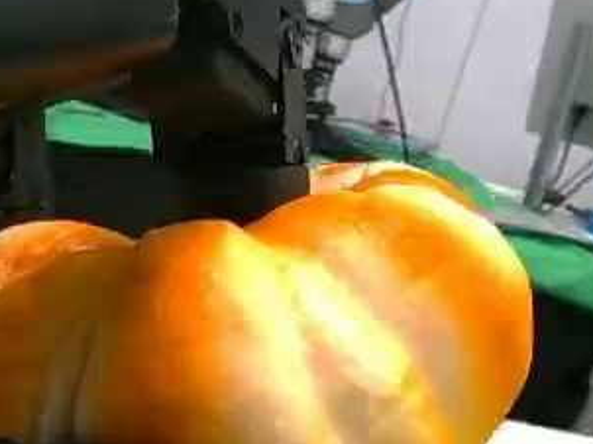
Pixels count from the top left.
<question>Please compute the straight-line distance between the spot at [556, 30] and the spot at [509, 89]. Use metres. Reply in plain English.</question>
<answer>~0.54 m</answer>
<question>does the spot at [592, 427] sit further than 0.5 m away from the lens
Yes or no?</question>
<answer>yes</answer>
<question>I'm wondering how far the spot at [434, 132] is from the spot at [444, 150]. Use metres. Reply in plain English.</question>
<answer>About 0.06 m apart.</answer>
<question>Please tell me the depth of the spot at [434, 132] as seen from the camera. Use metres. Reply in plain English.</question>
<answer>I'd estimate 2.14 m.</answer>
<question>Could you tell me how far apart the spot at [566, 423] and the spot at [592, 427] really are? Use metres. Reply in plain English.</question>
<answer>Straight line: 0.03 m.</answer>
